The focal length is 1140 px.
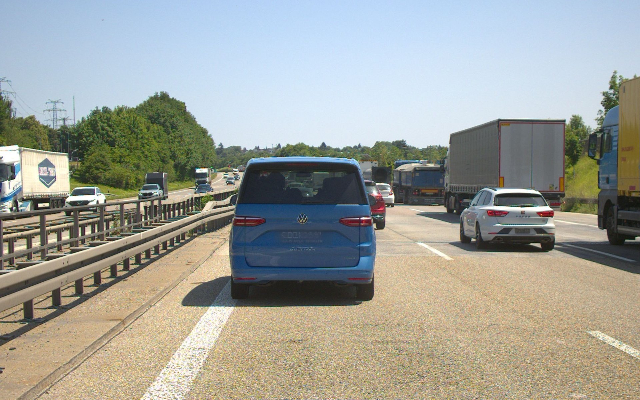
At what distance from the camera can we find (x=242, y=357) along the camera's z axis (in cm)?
1005

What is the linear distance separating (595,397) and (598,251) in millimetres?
17675

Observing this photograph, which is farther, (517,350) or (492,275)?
(492,275)

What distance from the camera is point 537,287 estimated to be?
17029 mm

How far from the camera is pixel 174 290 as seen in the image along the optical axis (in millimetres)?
15738

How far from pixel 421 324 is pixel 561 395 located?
165 inches

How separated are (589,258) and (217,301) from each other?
1112 centimetres

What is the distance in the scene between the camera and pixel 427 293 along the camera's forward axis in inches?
630

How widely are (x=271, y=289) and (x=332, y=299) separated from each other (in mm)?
959

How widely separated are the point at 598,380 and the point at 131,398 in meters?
3.59

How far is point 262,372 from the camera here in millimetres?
9256

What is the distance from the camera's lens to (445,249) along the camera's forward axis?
84.1 feet

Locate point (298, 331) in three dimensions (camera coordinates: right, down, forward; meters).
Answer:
(-0.20, 1.40, 11.84)

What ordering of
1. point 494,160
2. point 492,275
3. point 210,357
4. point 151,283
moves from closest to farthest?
1. point 210,357
2. point 151,283
3. point 492,275
4. point 494,160

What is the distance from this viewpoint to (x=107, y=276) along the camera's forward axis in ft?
51.7

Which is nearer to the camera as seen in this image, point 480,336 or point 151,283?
point 480,336

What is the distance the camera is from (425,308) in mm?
14071

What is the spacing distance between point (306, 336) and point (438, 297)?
171 inches

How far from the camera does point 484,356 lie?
10.2 m

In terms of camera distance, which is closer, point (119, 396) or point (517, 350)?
point (119, 396)

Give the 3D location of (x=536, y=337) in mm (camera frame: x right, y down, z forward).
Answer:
(2186, 1408, 11441)

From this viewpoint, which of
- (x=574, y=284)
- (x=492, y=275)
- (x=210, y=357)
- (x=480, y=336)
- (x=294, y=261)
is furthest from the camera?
(x=492, y=275)

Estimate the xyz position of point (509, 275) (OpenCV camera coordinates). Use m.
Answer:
(3.22, 1.32, 19.12)
